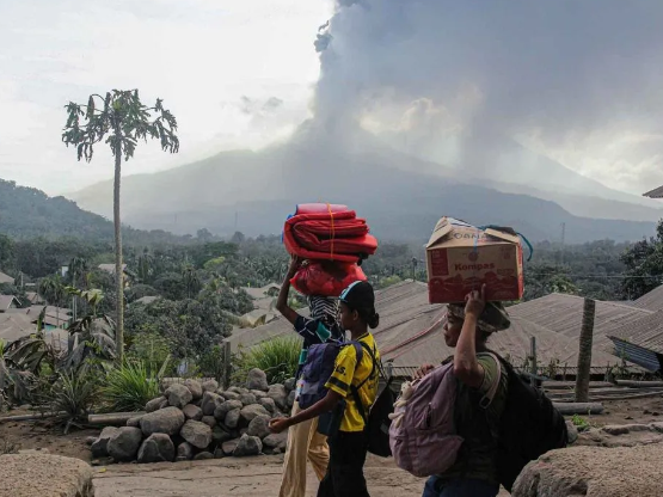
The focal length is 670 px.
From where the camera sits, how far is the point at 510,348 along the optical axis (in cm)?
1153

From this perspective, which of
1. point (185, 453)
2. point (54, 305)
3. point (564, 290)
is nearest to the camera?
point (185, 453)

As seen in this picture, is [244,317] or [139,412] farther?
[244,317]

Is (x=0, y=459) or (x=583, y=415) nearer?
(x=0, y=459)

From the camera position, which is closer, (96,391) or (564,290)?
(96,391)

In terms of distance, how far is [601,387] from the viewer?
10664 mm

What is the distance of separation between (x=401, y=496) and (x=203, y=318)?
2095 cm

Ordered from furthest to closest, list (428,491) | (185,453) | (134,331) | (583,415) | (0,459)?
(134,331) → (583,415) → (185,453) → (0,459) → (428,491)

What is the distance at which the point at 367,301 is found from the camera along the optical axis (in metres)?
3.56

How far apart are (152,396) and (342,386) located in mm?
5557

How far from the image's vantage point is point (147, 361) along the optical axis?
10.7m

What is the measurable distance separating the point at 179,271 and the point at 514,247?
54684 millimetres

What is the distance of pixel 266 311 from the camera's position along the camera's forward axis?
38.9 m

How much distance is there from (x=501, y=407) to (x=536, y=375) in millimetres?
8803

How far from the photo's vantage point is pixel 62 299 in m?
50.8

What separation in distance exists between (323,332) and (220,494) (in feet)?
8.94

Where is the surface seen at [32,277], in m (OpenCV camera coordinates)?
(-30.49, 2.99, 66.90)

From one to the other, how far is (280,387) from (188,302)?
2185 centimetres

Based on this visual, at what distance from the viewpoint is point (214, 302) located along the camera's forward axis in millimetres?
31883

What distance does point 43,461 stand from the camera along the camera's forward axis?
4142mm

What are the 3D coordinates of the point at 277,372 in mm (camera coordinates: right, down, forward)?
(-818, 1876, 10071)

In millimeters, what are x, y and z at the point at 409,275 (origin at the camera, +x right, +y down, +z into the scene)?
(6649, 2312, 57426)

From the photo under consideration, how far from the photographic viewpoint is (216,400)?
7715 millimetres
